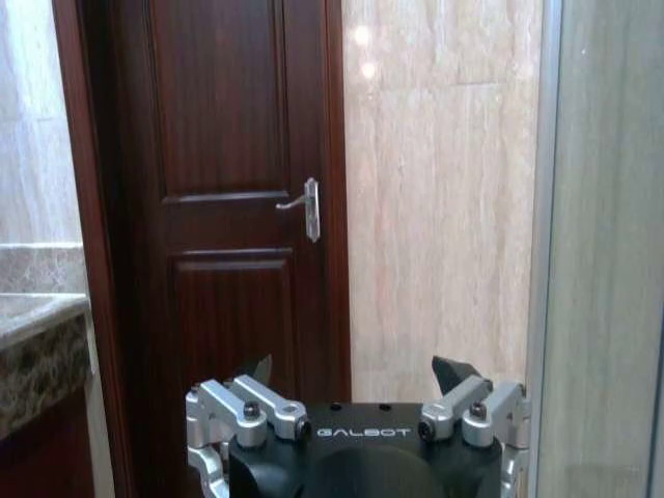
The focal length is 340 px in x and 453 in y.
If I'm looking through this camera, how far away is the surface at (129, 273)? Approx. 43.7 inches.
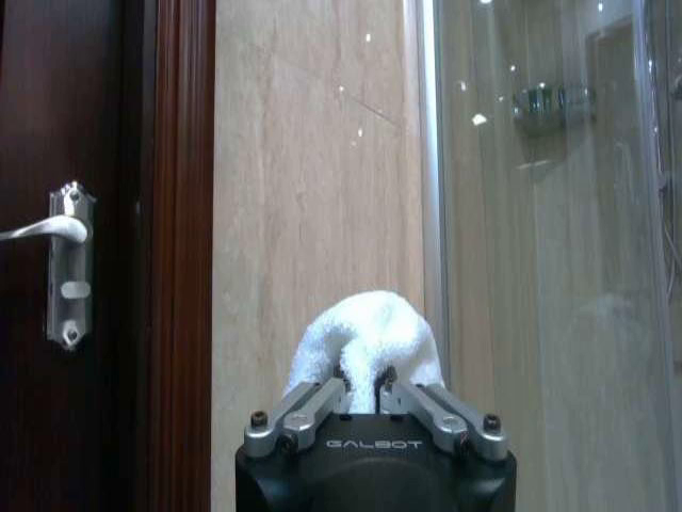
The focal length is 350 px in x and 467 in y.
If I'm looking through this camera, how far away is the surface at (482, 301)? Approx. 27.3 inches.
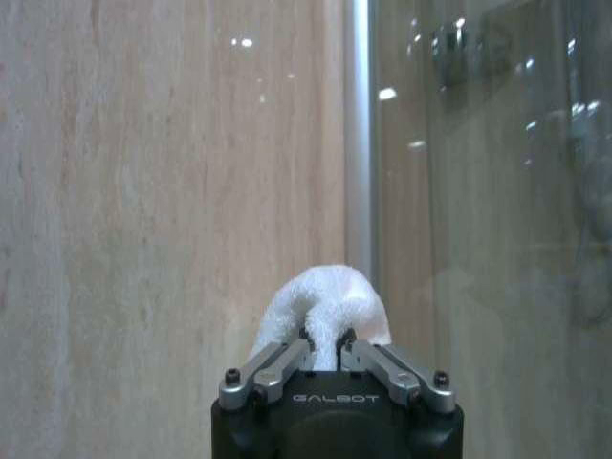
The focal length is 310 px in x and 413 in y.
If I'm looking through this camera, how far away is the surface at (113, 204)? Approx. 7.9 inches.
